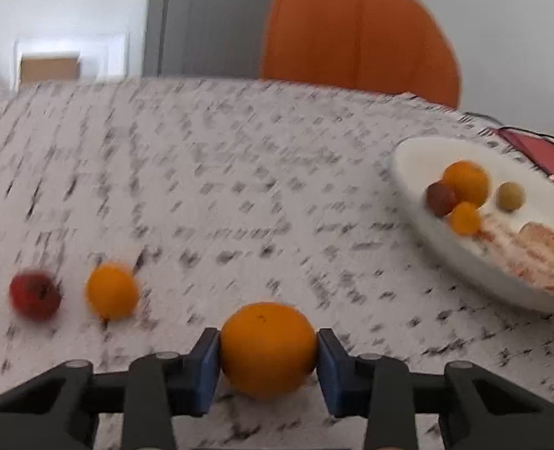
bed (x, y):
bed not found
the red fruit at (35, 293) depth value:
15.3 cm
